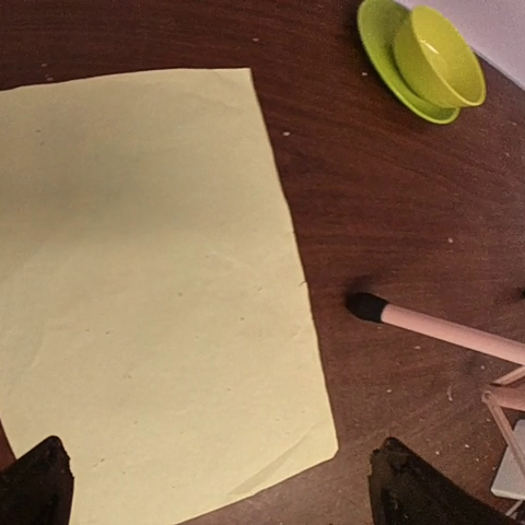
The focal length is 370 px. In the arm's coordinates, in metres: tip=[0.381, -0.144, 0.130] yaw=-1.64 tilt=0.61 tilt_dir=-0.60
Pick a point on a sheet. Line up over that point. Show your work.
Sheet: at (136, 287)
Where the gripper would land: (150, 382)
Gap right in the picture ≈ -0.009 m
Gap up in the picture ≈ 0.056 m
Picture right, in the arm's axes = (cos(yaw), sin(yaw)) = (cos(-1.64), sin(-1.64)) = (-0.069, -0.998)
Picture up, in the arm's axes = (-sin(yaw), cos(yaw)) = (0.998, -0.069)
Move = gap right · picture right + gap up · picture up = -0.009 · (-0.069, -0.998) + 0.056 · (0.998, -0.069) = (0.057, 0.005) m
Goal = tip + move = (0.381, -0.144) + (0.057, 0.005) = (0.438, -0.139) m
Length of the move = √(0.057² + 0.005²) = 0.057 m
Already lined up (within 0.02 m)? 0.057 ≥ 0.02, so no
